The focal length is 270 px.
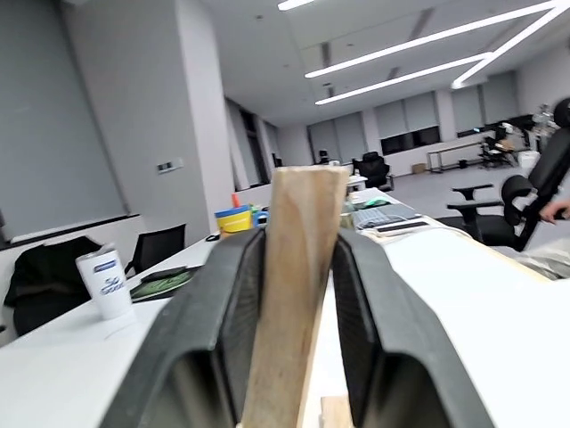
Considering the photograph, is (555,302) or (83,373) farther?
(83,373)

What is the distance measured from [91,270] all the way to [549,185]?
5.997 feet

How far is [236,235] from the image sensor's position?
8.7 centimetres

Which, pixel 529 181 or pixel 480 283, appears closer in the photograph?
pixel 480 283

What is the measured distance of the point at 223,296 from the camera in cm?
6.1

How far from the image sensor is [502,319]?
1.149ft

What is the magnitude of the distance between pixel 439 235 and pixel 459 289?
0.321 m

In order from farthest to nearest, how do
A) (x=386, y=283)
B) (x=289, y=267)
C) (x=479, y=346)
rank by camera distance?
(x=479, y=346) → (x=289, y=267) → (x=386, y=283)

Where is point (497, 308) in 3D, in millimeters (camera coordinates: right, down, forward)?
(287, 113, 375)

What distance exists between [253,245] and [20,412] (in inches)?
21.58

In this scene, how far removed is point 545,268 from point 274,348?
1184 mm

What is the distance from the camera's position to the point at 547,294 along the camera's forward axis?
374 millimetres

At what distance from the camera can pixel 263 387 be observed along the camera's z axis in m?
0.096

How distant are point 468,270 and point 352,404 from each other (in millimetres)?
537

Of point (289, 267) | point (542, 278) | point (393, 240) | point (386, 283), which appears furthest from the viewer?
point (393, 240)

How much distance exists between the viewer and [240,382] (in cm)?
6.5

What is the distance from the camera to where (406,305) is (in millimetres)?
61

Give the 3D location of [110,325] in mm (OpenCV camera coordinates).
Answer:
(-419, 231, 633)

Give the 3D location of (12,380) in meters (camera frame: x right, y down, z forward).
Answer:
(-0.503, 0.277, 0.477)

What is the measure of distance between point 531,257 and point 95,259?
1357 millimetres

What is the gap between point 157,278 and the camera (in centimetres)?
95.8

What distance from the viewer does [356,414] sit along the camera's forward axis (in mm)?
66
